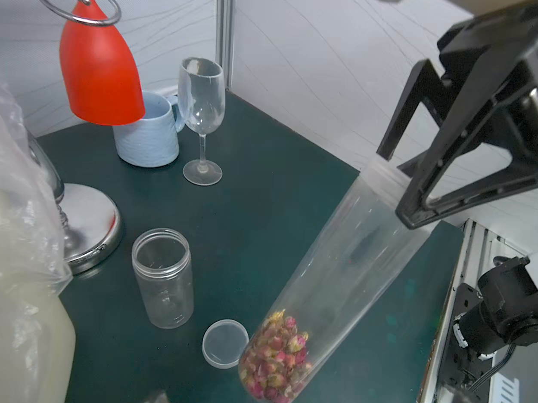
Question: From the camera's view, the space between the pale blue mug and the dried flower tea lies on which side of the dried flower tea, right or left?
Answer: left

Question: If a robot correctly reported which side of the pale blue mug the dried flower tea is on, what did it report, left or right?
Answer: right

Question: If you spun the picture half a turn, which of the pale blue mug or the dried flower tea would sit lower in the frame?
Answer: the pale blue mug

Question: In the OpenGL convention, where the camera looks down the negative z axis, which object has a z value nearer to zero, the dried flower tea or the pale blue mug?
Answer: the dried flower tea

